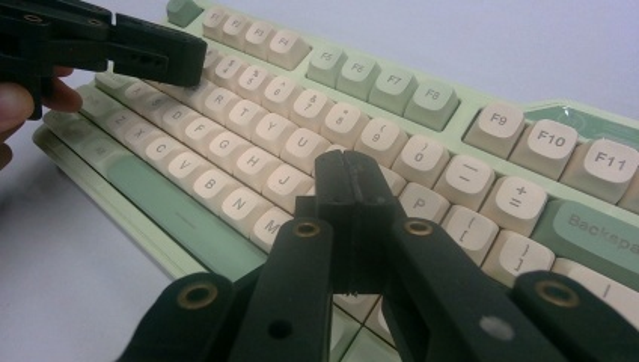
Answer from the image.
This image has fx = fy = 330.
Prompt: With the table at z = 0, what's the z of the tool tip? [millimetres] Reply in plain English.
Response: I'd estimate 46 millimeters.

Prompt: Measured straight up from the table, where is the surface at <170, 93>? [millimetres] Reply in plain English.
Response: Its height is 27 millimeters.

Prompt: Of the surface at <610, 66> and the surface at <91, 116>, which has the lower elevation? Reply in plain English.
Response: The surface at <610, 66> is lower.

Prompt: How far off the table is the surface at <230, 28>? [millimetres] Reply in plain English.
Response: It's 37 millimeters up.

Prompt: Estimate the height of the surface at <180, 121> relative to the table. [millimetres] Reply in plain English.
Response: Its height is 30 millimeters.

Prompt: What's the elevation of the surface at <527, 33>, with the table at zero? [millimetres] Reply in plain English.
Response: It's 0 millimeters up.

